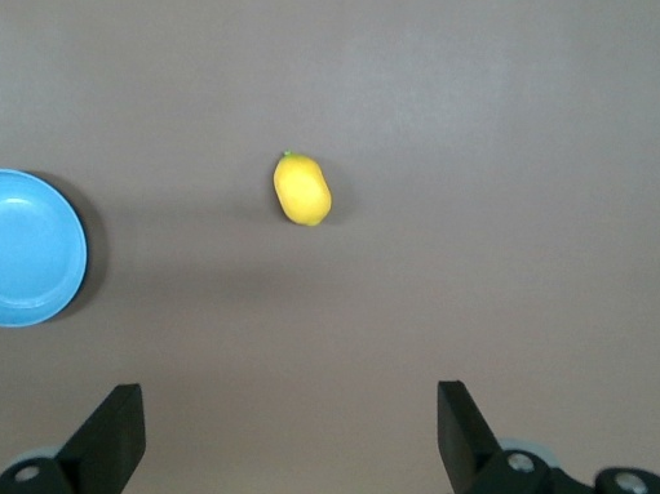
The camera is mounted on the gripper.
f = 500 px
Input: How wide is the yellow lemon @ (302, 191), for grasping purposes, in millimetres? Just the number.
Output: 58
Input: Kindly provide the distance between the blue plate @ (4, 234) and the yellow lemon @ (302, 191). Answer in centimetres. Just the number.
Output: 39.0
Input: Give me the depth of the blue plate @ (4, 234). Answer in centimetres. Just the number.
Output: 63.2
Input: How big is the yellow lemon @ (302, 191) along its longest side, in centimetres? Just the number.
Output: 9.7
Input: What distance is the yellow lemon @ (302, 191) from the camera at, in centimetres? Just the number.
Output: 58.0
